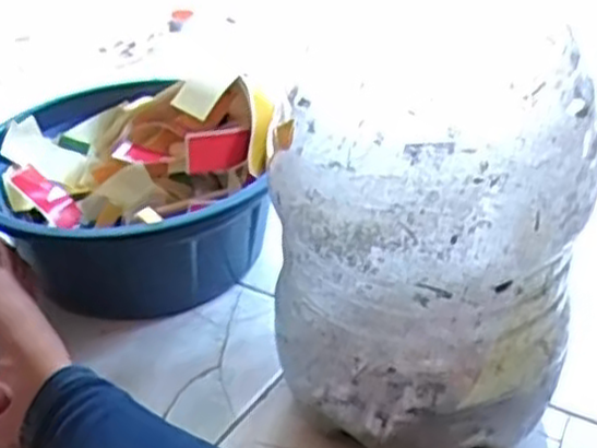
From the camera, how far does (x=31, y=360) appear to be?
2.346 feet

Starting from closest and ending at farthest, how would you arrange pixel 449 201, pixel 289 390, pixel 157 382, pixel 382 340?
pixel 449 201
pixel 382 340
pixel 289 390
pixel 157 382

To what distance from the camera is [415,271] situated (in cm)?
56.2

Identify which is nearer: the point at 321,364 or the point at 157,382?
the point at 321,364

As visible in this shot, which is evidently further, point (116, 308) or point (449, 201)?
point (116, 308)

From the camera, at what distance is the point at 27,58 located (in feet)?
5.617

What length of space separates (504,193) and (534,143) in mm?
36

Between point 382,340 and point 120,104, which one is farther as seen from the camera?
point 120,104

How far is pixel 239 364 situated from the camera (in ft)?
2.668

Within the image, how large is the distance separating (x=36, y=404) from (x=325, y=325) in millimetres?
257

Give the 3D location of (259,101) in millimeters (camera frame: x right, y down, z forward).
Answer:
(-44, -137, 937)

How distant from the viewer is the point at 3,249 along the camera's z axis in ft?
2.588

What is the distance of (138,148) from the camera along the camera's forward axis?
0.987 meters

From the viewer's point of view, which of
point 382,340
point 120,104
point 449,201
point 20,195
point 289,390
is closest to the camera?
point 449,201

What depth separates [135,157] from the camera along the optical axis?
986 mm

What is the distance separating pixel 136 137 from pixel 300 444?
44.8 centimetres

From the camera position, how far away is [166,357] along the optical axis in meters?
0.835

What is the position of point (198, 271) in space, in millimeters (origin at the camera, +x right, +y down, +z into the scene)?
(-104, 49, 866)

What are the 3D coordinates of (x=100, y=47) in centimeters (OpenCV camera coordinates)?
(-41.4, -36.9, 175.1)

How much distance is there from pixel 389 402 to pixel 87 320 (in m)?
0.384

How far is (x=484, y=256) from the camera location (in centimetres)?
55.2

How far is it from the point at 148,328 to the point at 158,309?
0.071 feet
